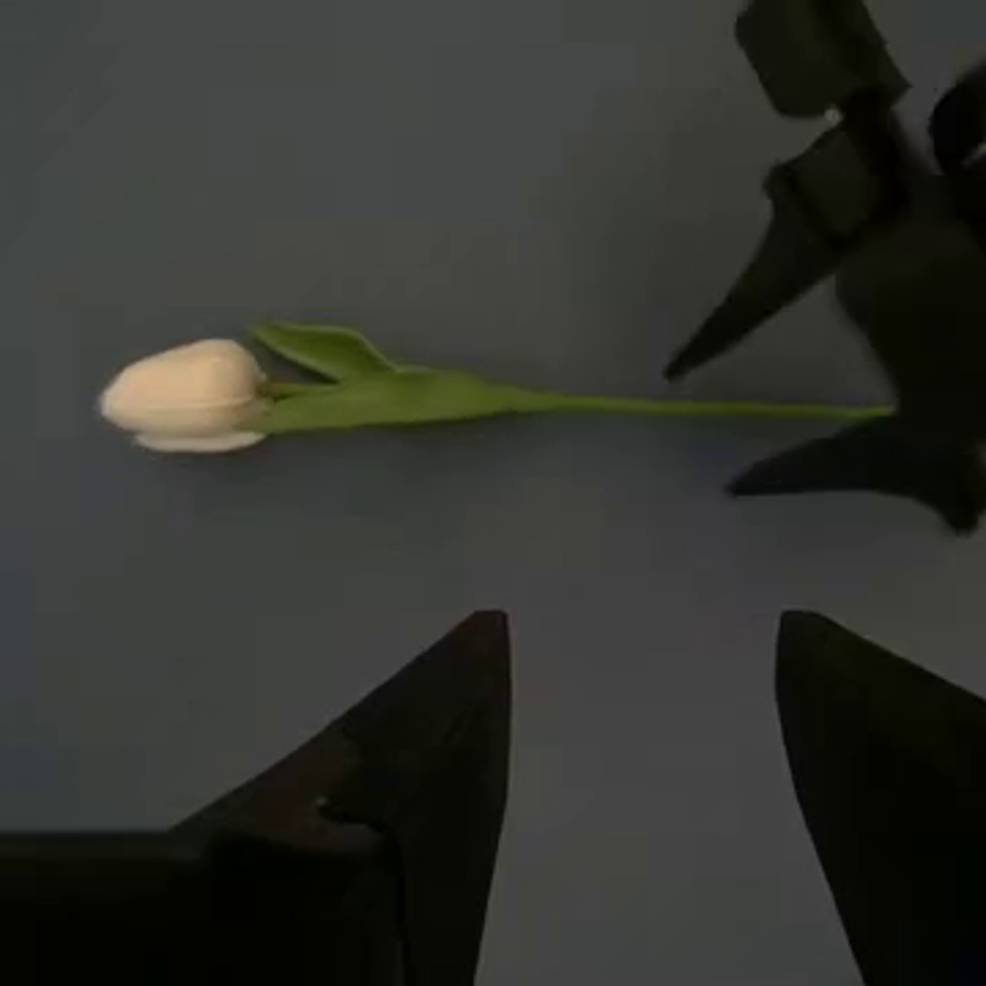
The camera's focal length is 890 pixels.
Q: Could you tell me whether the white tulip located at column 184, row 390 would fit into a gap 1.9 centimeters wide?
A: No.
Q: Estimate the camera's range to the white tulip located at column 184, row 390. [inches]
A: About 10 inches.
